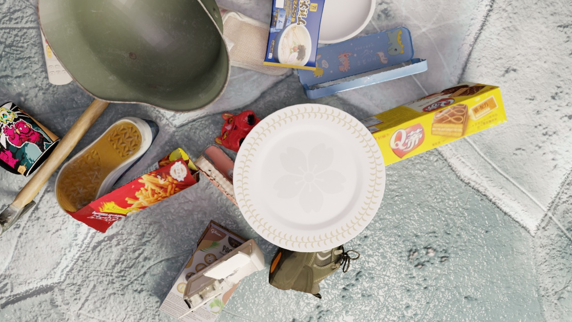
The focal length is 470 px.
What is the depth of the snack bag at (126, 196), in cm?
78.9
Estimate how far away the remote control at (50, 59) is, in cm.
78.2
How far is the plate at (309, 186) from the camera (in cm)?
75.7
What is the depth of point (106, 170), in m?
0.760
